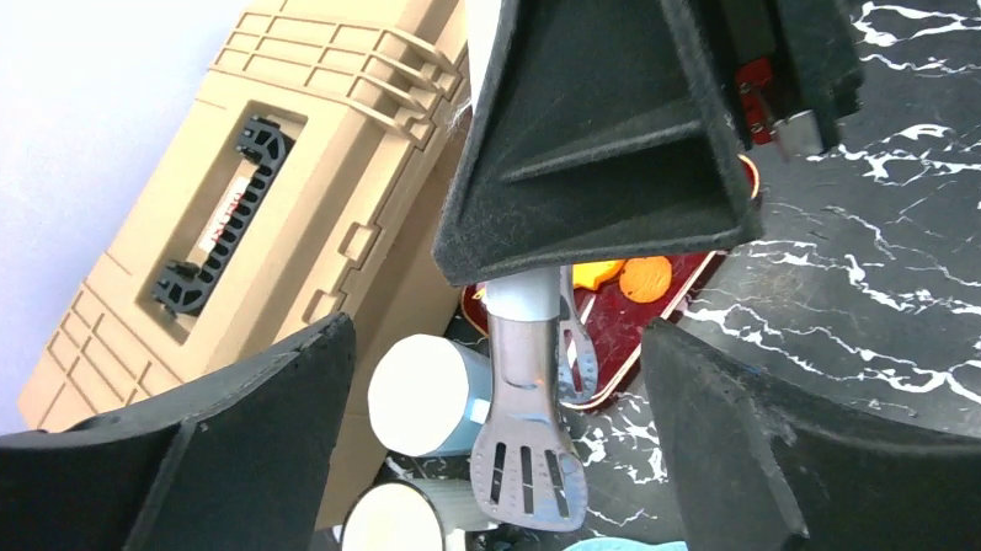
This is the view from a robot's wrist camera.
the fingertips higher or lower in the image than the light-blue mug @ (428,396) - higher
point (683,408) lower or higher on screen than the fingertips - lower
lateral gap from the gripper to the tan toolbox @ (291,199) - left 13.1 centimeters
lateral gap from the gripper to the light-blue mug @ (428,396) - left 5.0 centimeters
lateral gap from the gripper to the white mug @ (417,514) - left 5.6 centimeters
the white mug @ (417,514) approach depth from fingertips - 1.5 centimeters
